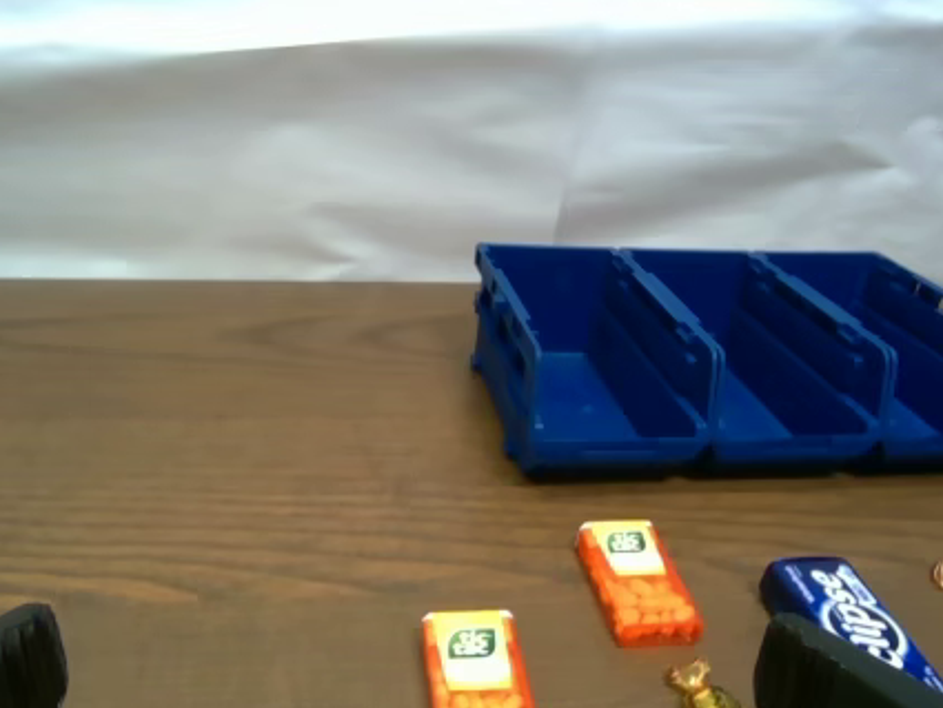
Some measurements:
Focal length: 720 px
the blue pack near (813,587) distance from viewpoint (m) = 0.310
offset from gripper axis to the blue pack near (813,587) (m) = right: 0.170 / down: 0.140
